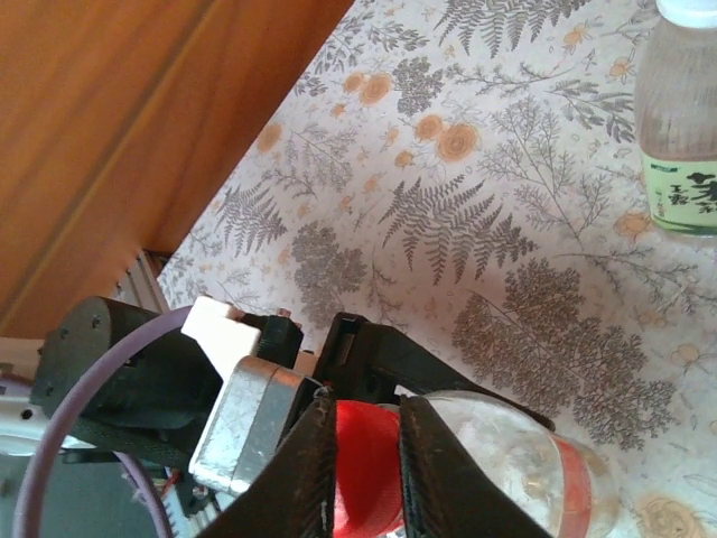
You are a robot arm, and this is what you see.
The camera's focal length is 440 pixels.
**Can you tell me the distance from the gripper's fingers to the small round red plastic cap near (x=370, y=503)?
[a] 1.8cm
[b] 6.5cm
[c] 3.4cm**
a

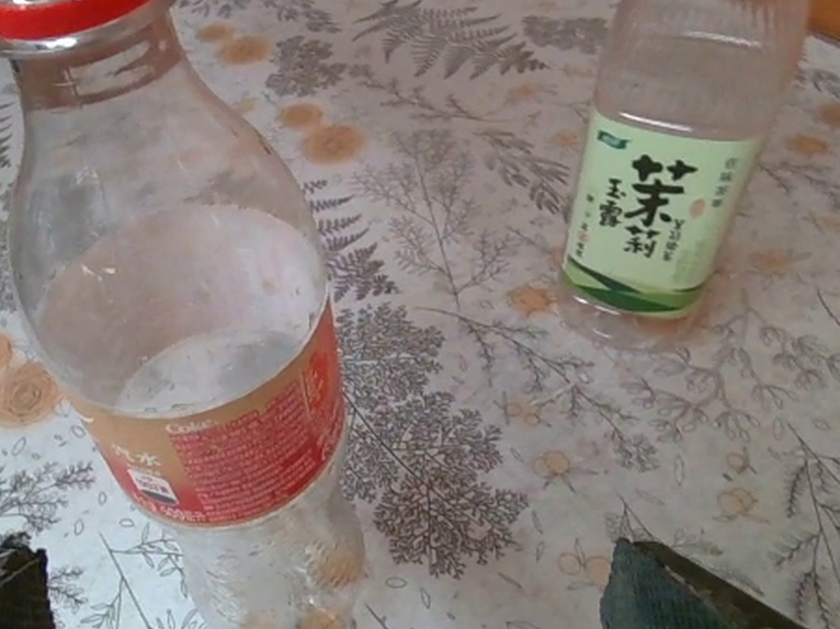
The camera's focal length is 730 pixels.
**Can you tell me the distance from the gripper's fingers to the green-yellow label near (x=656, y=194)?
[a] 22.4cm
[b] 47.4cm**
a

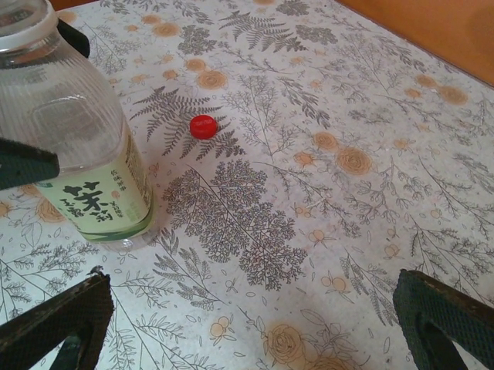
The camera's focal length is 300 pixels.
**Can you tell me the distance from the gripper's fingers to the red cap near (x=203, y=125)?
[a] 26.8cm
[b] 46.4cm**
a

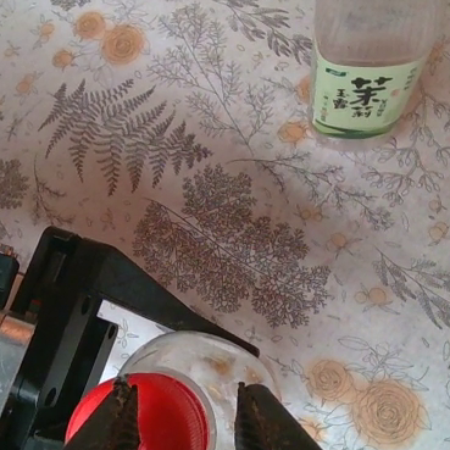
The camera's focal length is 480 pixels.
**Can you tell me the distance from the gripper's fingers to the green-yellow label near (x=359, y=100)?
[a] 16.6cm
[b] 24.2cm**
b

